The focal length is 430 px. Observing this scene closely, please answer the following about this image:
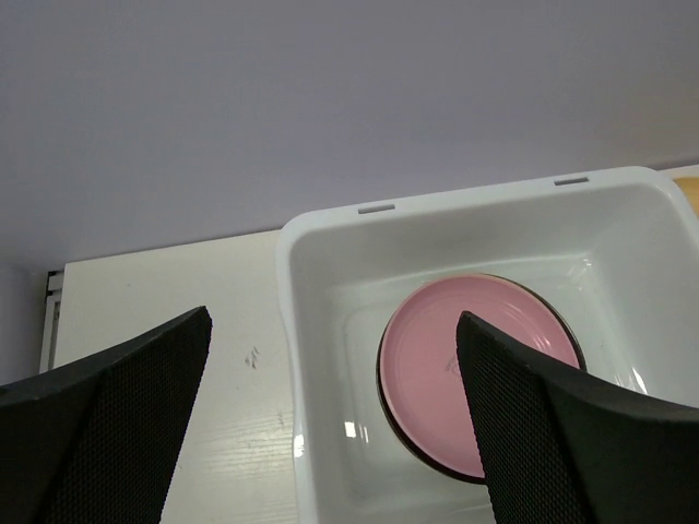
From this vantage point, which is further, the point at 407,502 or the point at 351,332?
the point at 351,332

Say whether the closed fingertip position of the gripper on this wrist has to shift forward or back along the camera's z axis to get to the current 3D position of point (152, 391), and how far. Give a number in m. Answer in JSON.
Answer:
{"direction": "back", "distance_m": 0.043}

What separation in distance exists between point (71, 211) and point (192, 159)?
16.9 centimetres

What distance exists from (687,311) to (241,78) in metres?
0.485

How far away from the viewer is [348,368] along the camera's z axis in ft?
1.685

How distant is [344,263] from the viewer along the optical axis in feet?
1.651

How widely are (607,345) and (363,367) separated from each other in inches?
11.76

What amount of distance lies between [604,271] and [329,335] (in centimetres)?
35.4

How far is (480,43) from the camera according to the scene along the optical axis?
0.372 meters

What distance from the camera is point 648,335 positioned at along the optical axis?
1.569 ft

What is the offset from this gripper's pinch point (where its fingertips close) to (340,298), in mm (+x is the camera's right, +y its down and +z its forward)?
(-4, 25, 398)

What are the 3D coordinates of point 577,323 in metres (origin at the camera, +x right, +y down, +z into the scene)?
(0.285, 0.073, 0.527)

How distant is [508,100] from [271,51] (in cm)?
25.0

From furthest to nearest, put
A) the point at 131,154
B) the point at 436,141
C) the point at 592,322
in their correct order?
the point at 592,322 > the point at 436,141 > the point at 131,154

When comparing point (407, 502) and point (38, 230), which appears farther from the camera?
point (38, 230)

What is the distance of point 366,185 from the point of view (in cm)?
53.9

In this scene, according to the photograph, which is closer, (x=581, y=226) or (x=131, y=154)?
(x=131, y=154)

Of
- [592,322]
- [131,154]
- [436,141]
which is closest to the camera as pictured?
[131,154]

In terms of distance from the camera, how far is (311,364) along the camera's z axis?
1.362 ft

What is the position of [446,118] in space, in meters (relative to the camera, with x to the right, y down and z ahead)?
(0.105, -0.156, 0.454)

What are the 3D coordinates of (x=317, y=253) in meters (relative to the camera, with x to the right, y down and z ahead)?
(-0.033, -0.012, 0.459)

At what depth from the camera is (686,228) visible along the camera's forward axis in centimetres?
41.9

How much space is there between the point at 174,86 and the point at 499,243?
1.283ft

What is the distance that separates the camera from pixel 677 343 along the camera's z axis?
0.442 metres

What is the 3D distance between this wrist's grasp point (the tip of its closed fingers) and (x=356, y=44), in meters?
0.286

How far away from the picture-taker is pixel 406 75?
39.3 cm

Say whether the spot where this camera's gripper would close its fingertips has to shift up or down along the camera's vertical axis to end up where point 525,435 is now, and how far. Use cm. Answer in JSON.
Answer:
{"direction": "down", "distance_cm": 1.8}
